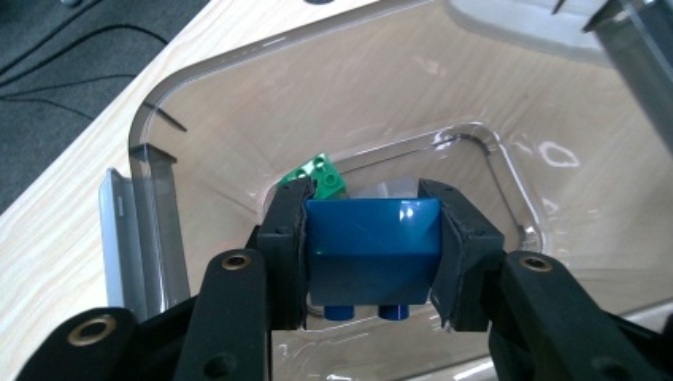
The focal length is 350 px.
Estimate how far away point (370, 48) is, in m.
0.18
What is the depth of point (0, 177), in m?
1.08
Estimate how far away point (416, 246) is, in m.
0.09
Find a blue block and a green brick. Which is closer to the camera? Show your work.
Blue block: at (372, 237), depth ~ 8.9 cm
Green brick: at (318, 169), depth ~ 25.1 cm
Comparison: 8.9 < 25.1
Closer: blue block
